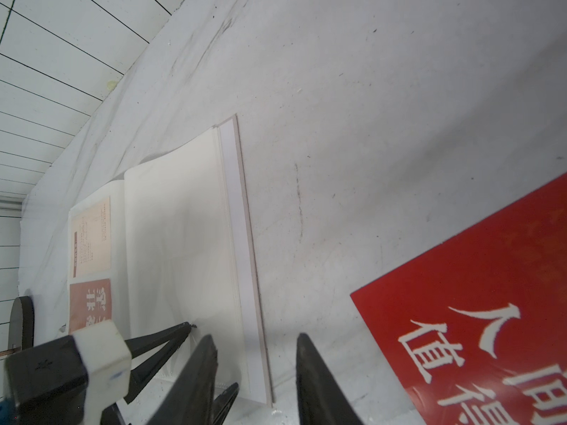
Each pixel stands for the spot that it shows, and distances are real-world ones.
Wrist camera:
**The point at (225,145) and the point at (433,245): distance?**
About 7.6 in

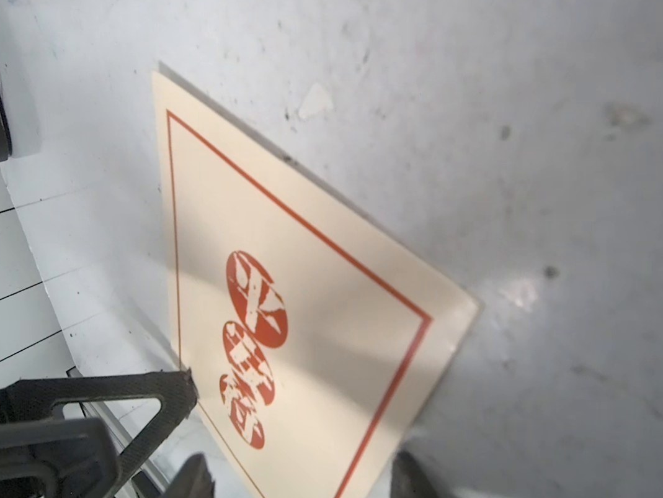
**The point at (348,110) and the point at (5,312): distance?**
About 20.1 in

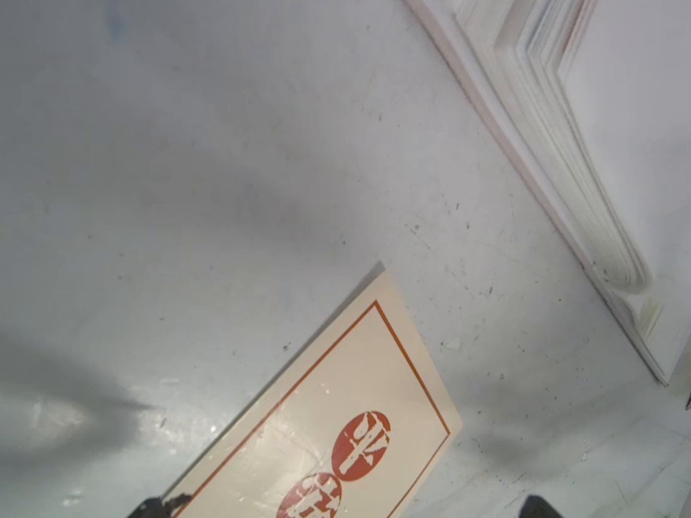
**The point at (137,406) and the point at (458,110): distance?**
About 5.3 in

